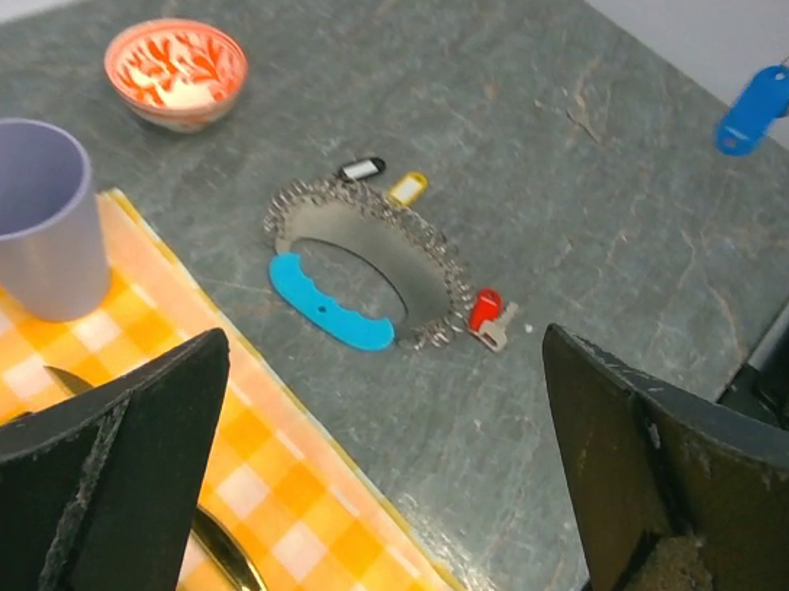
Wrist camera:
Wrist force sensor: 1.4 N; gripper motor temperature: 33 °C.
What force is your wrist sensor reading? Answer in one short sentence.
My wrist force sensor reads 1.4 N.
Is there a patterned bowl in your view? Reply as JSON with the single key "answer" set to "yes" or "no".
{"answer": "yes"}
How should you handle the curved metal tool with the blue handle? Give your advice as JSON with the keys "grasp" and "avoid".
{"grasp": "the blue handle", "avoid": "the curved metal blade"}
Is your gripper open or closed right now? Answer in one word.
Open
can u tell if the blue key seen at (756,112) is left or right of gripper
right
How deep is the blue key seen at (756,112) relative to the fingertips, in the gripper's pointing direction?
16.4 cm
